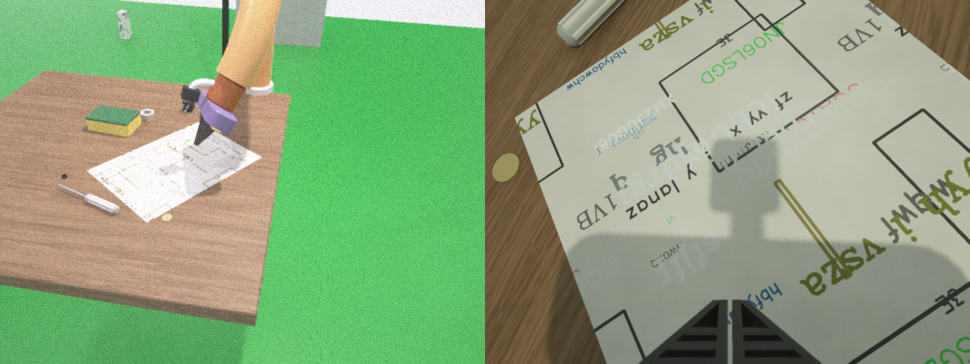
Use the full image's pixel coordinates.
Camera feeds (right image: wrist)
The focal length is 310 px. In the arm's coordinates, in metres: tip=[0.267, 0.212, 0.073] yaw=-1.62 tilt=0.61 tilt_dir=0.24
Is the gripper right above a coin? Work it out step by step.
Coin: at (506, 167)
Going straight down, the gripper lands at: (754, 302)
Offset right in the picture ≈ -0.146 m
Offset up in the picture ≈ 0.074 m
Picture right, in the arm's axes = (cos(yaw), sin(yaw)) = (cos(-1.62), sin(-1.62)) = (-0.049, -0.999)
Picture up, in the arm's axes = (-sin(yaw), cos(yaw)) = (0.999, -0.049)
Move = offset right × picture right + offset up × picture up = -0.146 × (-0.049, -0.999) + 0.074 × (0.999, -0.049) = (0.081, 0.142) m
Goal = tip + move = (0.267, 0.212) + (0.081, 0.142) = (0.348, 0.354) m
Length of the move = √(0.081² + 0.142²) = 0.163 m
Lined up (within 0.02 m)? 0.163 ≥ 0.02, so no
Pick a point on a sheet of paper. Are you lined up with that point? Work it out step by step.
Sheet of paper: at (767, 181)
Going straight down, the gripper lands at: (754, 302)
Offset right in the picture ≈ 0.007 m
Offset up in the picture ≈ 0.054 m
Picture right, in the arm's axes = (cos(yaw), sin(yaw)) = (cos(-1.62), sin(-1.62)) = (-0.049, -0.999)
Picture up, in the arm's axes = (-sin(yaw), cos(yaw)) = (0.999, -0.049)
Move = offset right × picture right + offset up × picture up = 0.007 × (-0.049, -0.999) + 0.054 × (0.999, -0.049) = (0.054, -0.010) m
Goal = tip + move = (0.267, 0.212) + (0.054, -0.010) = (0.321, 0.202) m
Length of the move = √(0.054² + (-0.010)²) = 0.055 m
Lined up (within 0.02 m)? 0.055 ≥ 0.02, so no
